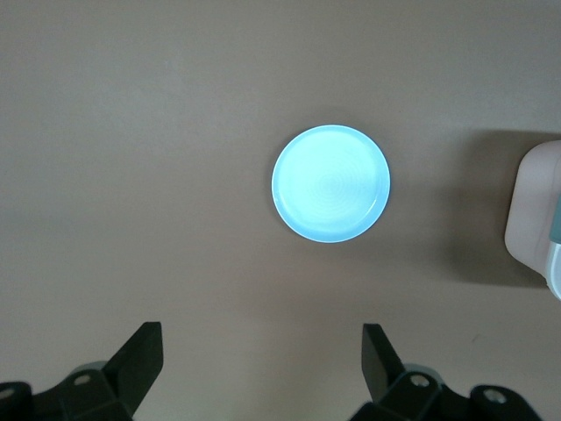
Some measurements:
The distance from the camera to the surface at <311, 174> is 54.6 cm.
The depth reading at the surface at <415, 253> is 57.2 cm.
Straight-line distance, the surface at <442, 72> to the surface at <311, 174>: 25.1 cm.
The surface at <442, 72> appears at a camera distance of 51.5 cm.
